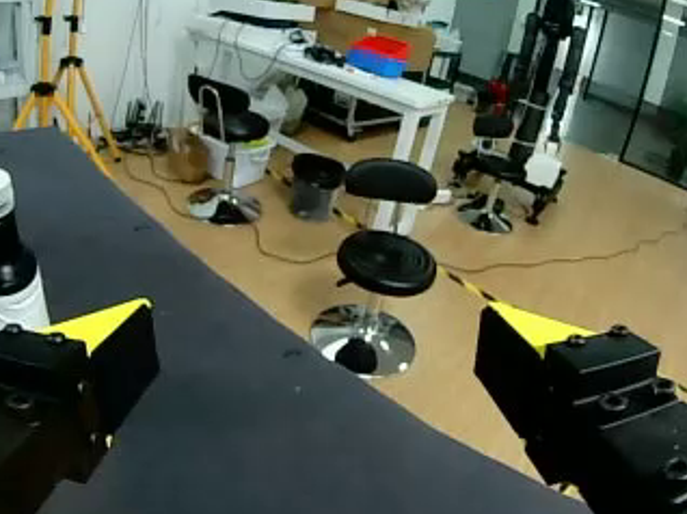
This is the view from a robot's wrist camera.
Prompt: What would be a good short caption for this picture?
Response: A gripper's view across a dark tabletop toward a cluttered robotics workspace.

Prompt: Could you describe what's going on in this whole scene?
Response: This looks like a workshop or lab with a tan floor, seen past two black gripper jaws with yellow tips over a dark tabletop. Black stools with shiny round bases stand on the floor, and a white table holds cables and a red and blue container. Yellow tripod legs are at the upper left, and glass panels are at the upper right.

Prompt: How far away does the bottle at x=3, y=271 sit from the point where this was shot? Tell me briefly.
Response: I'd estimate 0.8ft.

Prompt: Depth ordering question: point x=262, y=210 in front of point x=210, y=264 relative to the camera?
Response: No

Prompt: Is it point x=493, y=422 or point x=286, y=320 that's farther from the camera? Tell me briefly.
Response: Point x=286, y=320 is more distant.

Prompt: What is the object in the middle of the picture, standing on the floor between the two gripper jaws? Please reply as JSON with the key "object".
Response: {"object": "black stool with a low backrest and a shiny round base"}

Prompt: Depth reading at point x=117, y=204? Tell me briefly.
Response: Point x=117, y=204 sits about 2.0ft away.

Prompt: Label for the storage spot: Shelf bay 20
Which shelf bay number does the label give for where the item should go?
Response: The label says it should go in shelf bay 20.

